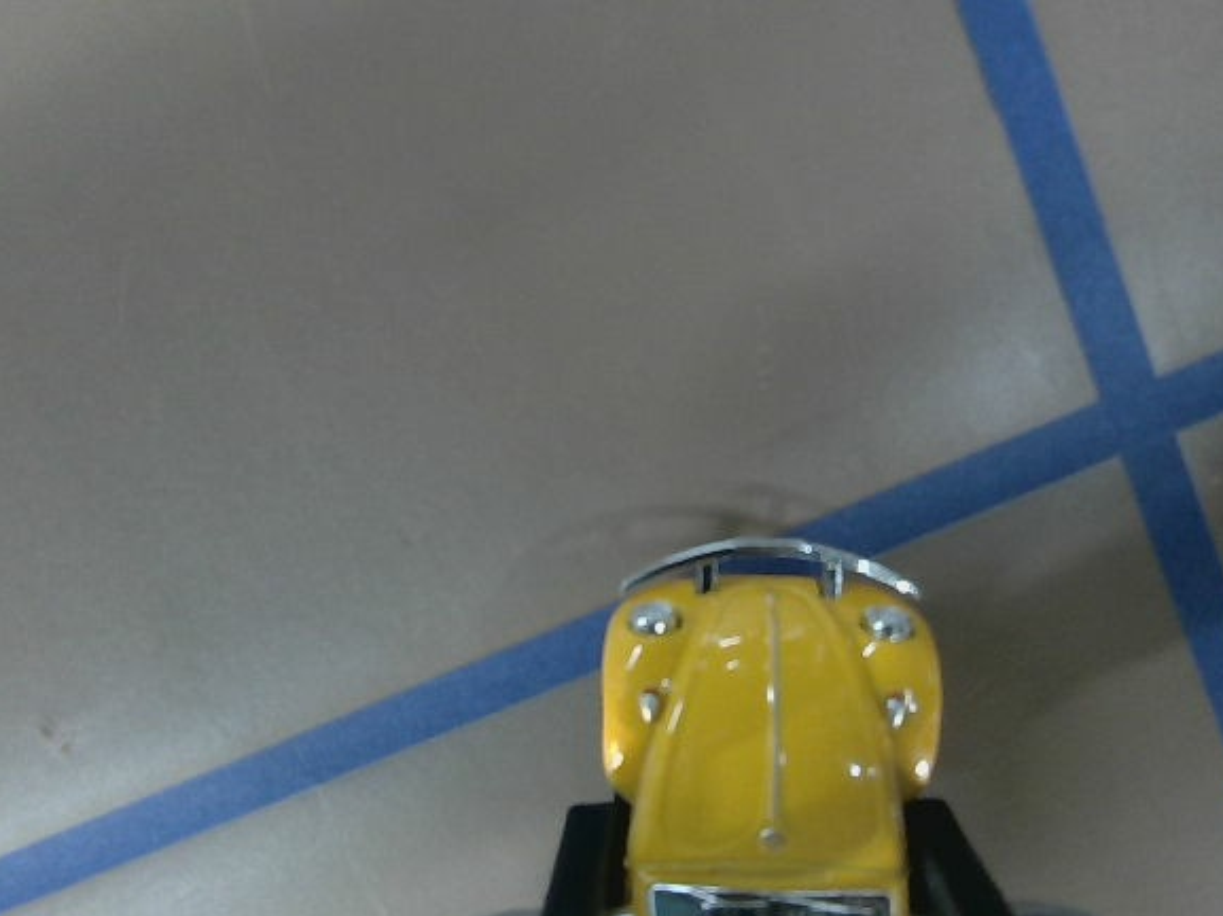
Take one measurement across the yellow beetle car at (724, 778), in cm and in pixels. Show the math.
Actual size: about 4.7 cm
Edge pixels: (609, 778), (929, 778)
Size in the image = 929 - 609 = 320 px
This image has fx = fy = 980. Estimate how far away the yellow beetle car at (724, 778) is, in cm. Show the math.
Distance = focal length * actual size / size in the image = 980 * 4.7 / 320 = 14.4 cm
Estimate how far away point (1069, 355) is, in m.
0.171
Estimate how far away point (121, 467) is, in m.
0.177
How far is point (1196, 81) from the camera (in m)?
0.164
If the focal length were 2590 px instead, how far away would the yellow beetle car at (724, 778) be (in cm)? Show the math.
Distance = focal length * actual size / size in the image = 2590 * 4.7 / 320 = 38.0 cm
